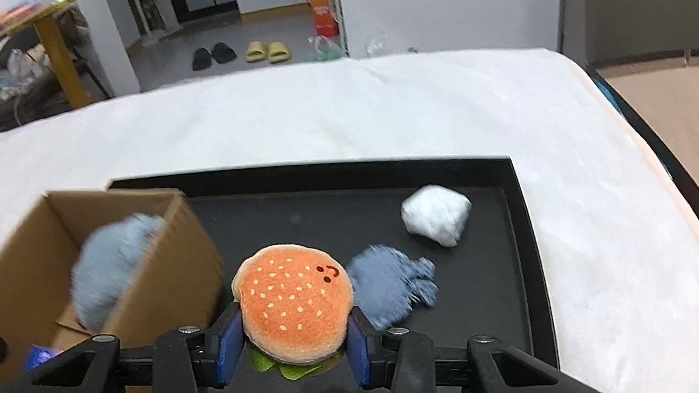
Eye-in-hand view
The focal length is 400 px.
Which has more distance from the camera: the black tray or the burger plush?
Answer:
black tray
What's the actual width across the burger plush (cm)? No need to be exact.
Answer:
4
